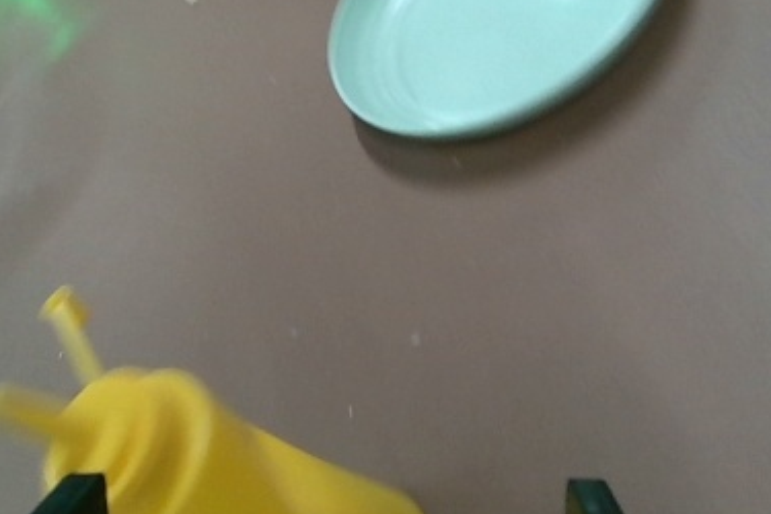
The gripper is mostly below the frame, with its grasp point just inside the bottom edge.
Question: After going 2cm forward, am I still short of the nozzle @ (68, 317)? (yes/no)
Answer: Yes.

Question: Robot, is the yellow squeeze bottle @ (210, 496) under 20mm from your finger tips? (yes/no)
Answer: No.

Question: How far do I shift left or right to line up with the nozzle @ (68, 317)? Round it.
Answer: 8cm left.

